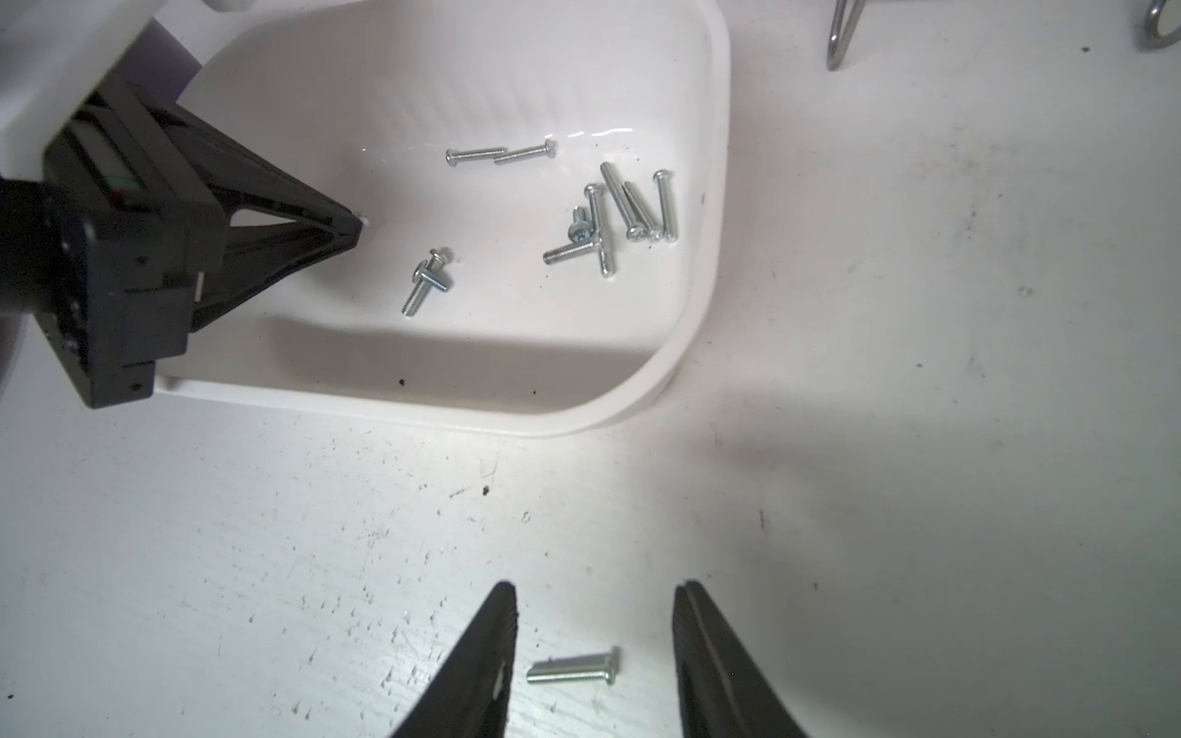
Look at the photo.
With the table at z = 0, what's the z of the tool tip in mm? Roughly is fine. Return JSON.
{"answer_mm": 65}
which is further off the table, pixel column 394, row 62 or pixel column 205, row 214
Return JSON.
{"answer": "pixel column 205, row 214"}
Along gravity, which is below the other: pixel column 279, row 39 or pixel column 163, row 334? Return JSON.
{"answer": "pixel column 279, row 39"}
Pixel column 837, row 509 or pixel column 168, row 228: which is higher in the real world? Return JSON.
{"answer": "pixel column 168, row 228"}
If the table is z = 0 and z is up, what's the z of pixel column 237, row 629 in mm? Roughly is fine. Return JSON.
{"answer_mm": 0}
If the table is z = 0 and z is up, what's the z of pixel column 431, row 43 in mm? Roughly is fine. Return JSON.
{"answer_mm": 43}
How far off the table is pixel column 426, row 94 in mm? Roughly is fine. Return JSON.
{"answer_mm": 21}
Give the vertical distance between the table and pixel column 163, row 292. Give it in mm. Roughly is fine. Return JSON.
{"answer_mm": 91}
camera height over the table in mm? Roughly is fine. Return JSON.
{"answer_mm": 169}
